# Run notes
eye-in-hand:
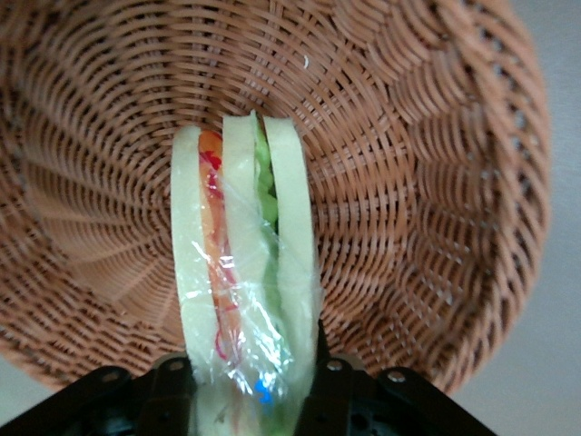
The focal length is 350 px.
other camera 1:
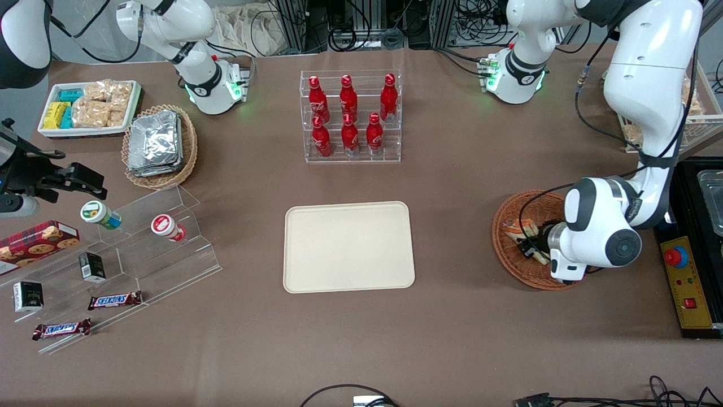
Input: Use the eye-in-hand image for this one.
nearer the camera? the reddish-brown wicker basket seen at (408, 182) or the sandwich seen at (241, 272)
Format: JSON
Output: {"estimate": "sandwich"}
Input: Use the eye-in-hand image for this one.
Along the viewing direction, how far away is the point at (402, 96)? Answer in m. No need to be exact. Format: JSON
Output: {"estimate_m": 0.14}
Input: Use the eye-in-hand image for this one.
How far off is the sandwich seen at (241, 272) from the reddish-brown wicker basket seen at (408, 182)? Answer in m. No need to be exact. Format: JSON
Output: {"estimate_m": 0.09}
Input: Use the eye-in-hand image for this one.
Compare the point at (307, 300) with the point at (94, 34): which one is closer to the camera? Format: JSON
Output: {"estimate": "point at (307, 300)"}
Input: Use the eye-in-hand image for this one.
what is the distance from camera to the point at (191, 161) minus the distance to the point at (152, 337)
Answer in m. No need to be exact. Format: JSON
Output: {"estimate_m": -0.10}
